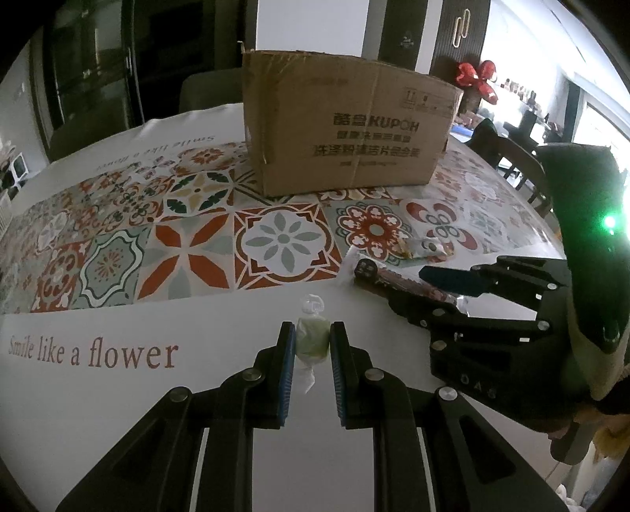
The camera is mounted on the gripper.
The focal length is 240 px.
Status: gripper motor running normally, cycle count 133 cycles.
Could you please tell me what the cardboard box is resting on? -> A table with a patterned cover
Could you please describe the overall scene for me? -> A black gripper is positioned around a small pale wrapped candy on a table covered with a colorful tile-patterned cloth. A brown cardboard box stands farther back, and another black gripper device with a green light is on the right. Chairs and a bright window area appear in the background of the room.
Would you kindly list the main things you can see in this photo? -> I can see a cardboard box, a wrapped candy, black gripper jaws, a second black gripper device with a green light, a patterned table cover and some chairs.
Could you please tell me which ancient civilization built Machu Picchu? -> The Inca
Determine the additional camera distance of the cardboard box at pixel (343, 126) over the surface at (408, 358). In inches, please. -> about 1.8 inches
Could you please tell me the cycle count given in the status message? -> The cycle count is 133 cycles.
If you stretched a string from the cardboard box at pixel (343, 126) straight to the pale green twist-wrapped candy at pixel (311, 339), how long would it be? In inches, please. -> about 7.5 inches
